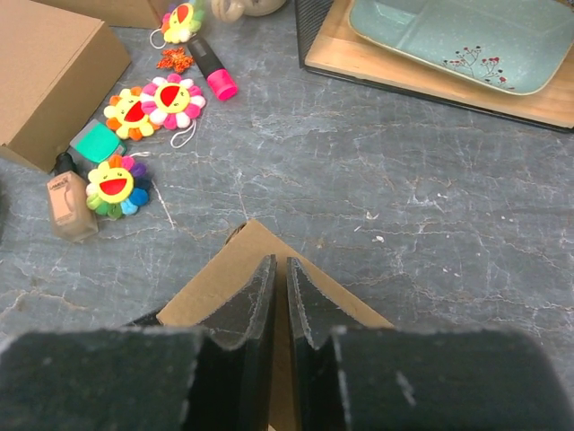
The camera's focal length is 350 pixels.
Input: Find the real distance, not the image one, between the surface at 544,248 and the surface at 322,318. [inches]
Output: 12.6 in
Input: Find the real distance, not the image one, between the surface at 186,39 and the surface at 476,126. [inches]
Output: 14.3 in
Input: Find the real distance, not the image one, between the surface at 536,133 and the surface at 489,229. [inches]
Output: 4.7 in
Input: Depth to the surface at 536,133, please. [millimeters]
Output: 353 mm
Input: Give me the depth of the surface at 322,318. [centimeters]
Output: 8.8 cm
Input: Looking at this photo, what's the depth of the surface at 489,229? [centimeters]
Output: 32.6 cm
